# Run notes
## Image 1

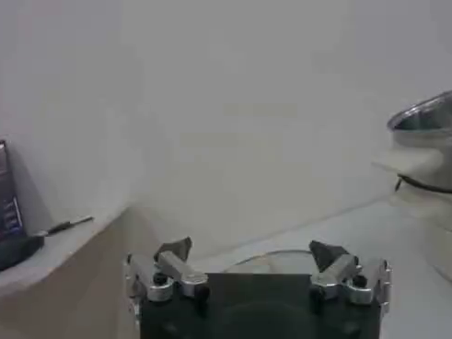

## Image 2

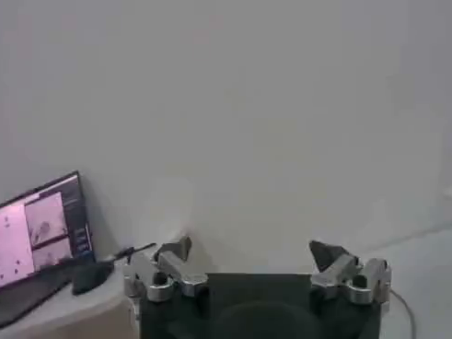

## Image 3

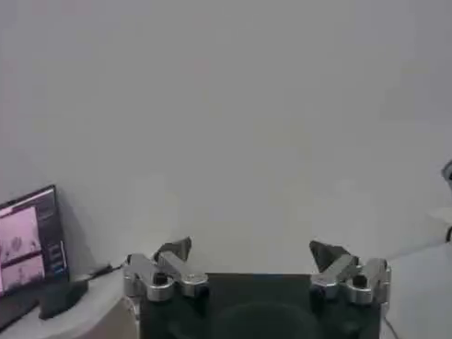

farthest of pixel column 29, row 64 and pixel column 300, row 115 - Pixel column 29, row 64
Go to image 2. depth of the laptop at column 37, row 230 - 84.7 centimetres
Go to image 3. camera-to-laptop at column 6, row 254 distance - 79.7 centimetres
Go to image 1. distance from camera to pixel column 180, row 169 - 73.6 centimetres
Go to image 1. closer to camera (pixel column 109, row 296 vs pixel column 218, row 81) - Pixel column 218, row 81
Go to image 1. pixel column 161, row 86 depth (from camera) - 69.9 centimetres
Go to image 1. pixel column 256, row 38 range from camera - 65.6 centimetres
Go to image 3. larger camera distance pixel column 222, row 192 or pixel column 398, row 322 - Pixel column 222, row 192
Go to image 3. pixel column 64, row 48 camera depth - 77.0 centimetres
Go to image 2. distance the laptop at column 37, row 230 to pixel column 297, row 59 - 81.5 centimetres
